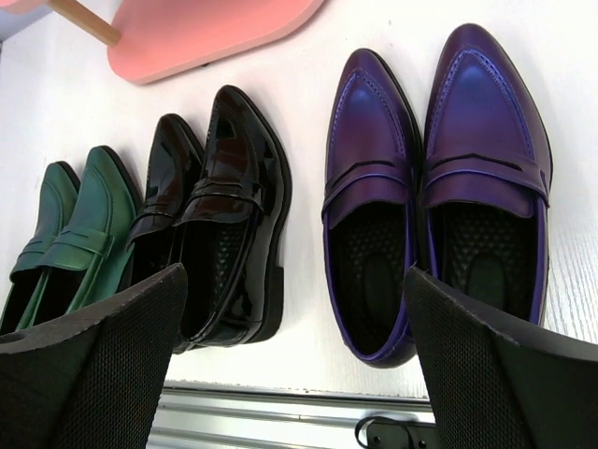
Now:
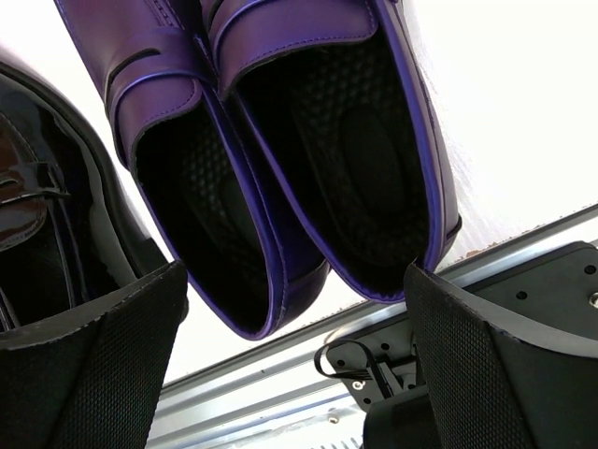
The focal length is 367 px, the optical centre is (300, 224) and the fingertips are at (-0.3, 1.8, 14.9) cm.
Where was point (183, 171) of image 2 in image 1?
[346, 235]
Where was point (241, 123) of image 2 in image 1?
[420, 226]
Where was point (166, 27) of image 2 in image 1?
[400, 155]
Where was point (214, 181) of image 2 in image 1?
[364, 252]
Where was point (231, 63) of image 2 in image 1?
[440, 192]
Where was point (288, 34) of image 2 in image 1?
[485, 195]
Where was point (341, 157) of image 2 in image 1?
[464, 280]
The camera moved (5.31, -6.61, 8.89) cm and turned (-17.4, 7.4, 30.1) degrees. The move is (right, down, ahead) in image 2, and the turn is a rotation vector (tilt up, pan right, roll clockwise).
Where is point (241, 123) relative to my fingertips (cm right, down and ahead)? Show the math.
In image 1: (420, 226)
Lens distortion: small
Corrected for the turn = (420, 226) rotated by (17.4, -7.4, -30.1) degrees = (332, 66)
Shift in x = 332 - 241 = 91 px
Pixels from centre = 332 - 300 = 32 px
Depth = (focal length * move right - pixels from centre * move ahead) / shift = (367 * 5.31 - 32 * 8.89) / 91 = (1948.77 - 284.48) / 91 = 1664.29 / 91 = 18.3 cm
Right of the camera = (x - centre x) * depth / focal length = (241 - 300) * 18.3 / 367 = -2.9 cm
Down from the camera = (y - centre y) * depth / focal length = (123 - 224) * 18.3 / 367 = -5.0 cm
Offset = (right, down, depth) - fingertips = (-2.9, -5.0, 18.3) - (-0.3, 1.8, 14.9) = (-2.6, -6.8, 3.4) cm
Between the fingers? no
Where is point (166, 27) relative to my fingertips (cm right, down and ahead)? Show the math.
In image 1: (400, 155)
Lens distortion: small
Corrected for the turn = (400, 155) rotated by (17.4, -7.4, -30.1) degrees = (278, 1)
Shift in x = 278 - 166 = 112 px
Pixels from centre = 278 - 300 = -22 px
Depth = (focal length * move right - pixels from centre * move ahead) / shift = (367 * 5.31 - (-22) * 8.89) / 112 = (1948.77 - (-195.58)) / 112 = 2144.35 / 112 = 19.1 cm
Right of the camera = (x - centre x) * depth / focal length = (166 - 300) * 19.1 / 367 = -7.0 cm
Down from the camera = (y - centre y) * depth / focal length = (27 - 224) * 19.1 / 367 = -10.3 cm
Offset = (right, down, depth) - fingertips = (-7.0, -10.3, 19.1) - (-0.3, 1.8, 14.9) = (-6.7, -12.1, 4.2) cm
Between the fingers? no
